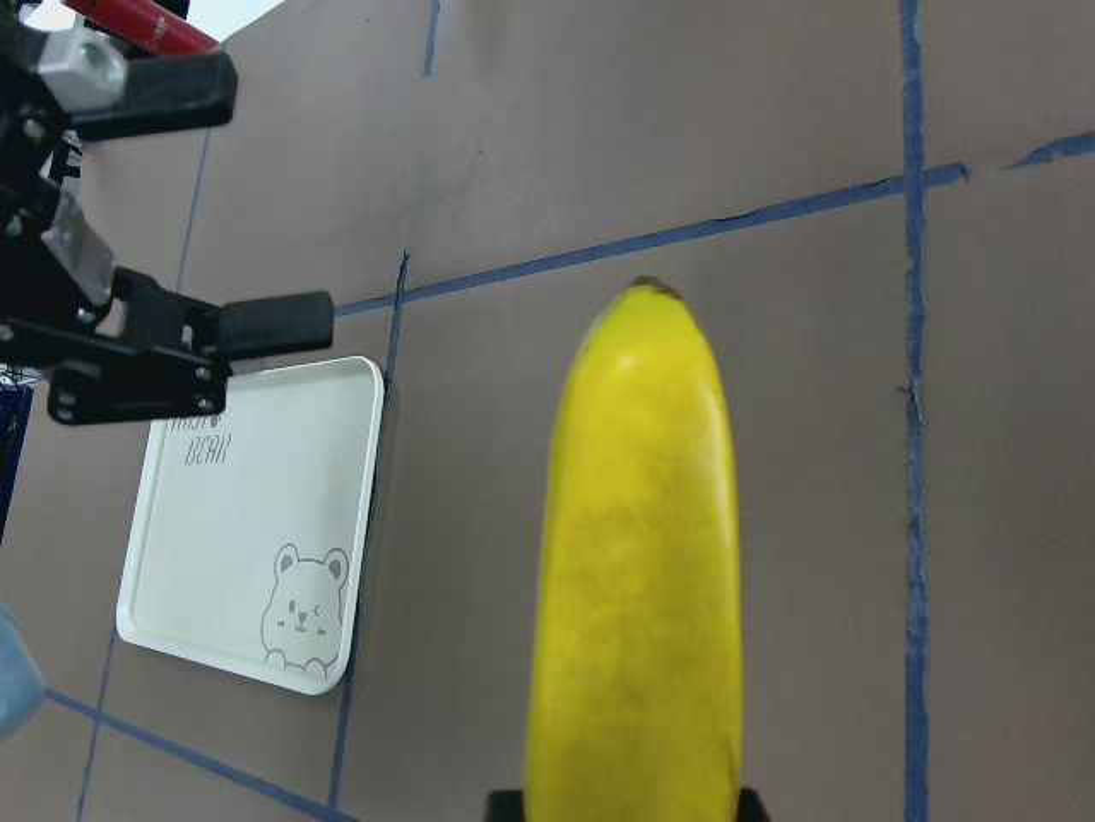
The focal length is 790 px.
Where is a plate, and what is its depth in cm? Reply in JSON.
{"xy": [245, 552], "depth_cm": 71.2}
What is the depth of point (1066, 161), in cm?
36.3
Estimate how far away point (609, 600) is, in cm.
13.5
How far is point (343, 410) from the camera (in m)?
0.665
